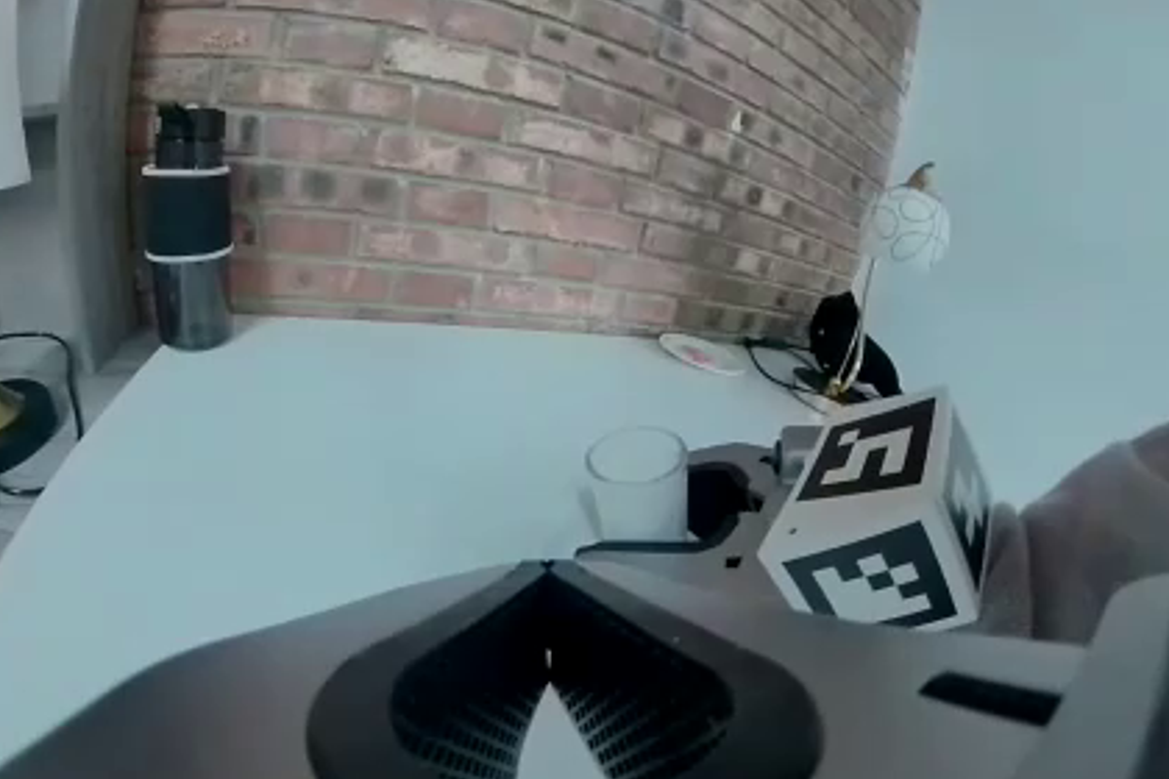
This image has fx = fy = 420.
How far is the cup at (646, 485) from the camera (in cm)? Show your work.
Physical size ≈ 5.6 cm
Edges: (585, 485), (688, 485)
Size in pixels = 688 - 585 = 103 px
Depth = focal length * physical size / size in pixels = 420 * 5.6 / 103 = 22.8 cm
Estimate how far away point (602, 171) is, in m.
0.57
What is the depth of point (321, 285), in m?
0.51
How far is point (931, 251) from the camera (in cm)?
43.3
